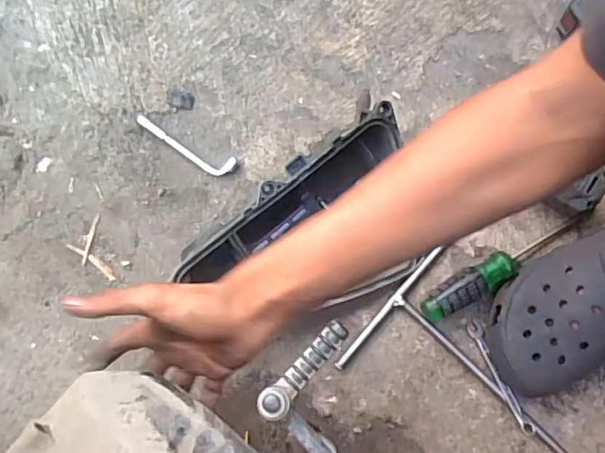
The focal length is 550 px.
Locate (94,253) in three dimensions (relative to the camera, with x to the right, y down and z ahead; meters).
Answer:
(-0.229, 0.030, 0.611)

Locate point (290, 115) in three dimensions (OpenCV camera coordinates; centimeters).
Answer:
(-1.3, -12.6, 62.6)

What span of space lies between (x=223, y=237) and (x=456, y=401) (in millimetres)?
298

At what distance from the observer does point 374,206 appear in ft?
1.21

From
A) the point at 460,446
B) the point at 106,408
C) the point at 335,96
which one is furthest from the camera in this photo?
the point at 335,96

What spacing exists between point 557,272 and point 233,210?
0.35 metres

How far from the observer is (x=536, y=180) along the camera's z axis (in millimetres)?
348

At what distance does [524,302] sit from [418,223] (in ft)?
0.82

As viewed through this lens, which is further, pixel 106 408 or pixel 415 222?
pixel 415 222

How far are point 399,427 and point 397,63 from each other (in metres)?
0.40

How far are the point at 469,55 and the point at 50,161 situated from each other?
1.629 ft

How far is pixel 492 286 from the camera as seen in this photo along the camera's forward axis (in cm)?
57.6

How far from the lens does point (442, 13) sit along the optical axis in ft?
2.14

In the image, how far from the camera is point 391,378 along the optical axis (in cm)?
58.1

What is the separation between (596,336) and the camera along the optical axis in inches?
20.83

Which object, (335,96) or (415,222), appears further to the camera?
(335,96)

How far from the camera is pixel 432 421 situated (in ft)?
1.90

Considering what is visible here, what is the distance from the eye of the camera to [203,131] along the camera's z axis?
0.62 meters

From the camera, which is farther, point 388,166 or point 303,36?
point 303,36

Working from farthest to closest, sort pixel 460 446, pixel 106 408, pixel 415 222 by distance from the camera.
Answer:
pixel 460 446 > pixel 415 222 > pixel 106 408

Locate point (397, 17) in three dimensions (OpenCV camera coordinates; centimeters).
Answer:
(11.2, -24.6, 64.9)

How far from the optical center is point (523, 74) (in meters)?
0.34

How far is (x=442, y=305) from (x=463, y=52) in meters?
0.30
